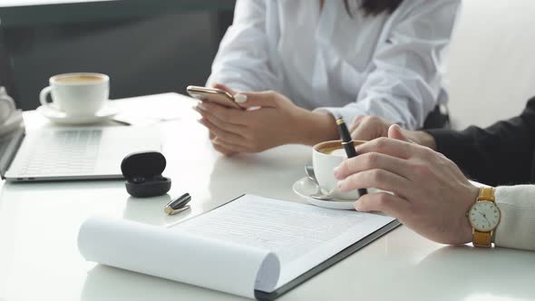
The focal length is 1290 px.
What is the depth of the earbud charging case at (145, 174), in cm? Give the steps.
Opposite edges: (124, 179), (170, 179)
Actual span ≈ 6.8 cm
Span in the image = 170 - 124 = 46 px
Distance from the camera = focal length * actual span / span in the image = 1290 * 6.8 / 46 = 190.7 cm
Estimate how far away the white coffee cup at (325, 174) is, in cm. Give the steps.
Opposite edges: (323, 141), (342, 199)
Actual span ≈ 8.8 cm
Span in the image = sqrt((342 - 323)^2 + (199 - 141)^2) = 61 px
Distance from the camera = focal length * actual span / span in the image = 1290 * 8.8 / 61 = 186.1 cm
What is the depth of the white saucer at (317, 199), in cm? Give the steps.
Opposite edges: (295, 181), (353, 209)
Actual span ≈ 9.3 cm
Span in the image = sqrt((353 - 295)^2 + (209 - 181)^2) = 64 px
Distance from the camera = focal length * actual span / span in the image = 1290 * 9.3 / 64 = 187.5 cm
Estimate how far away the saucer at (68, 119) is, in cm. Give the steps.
Opposite edges: (39, 113), (118, 111)
Actual span ≈ 14.2 cm
Span in the image = sqrt((118 - 39)^2 + (113 - 111)^2) = 79 px
Distance from the camera = focal length * actual span / span in the image = 1290 * 14.2 / 79 = 231.9 cm
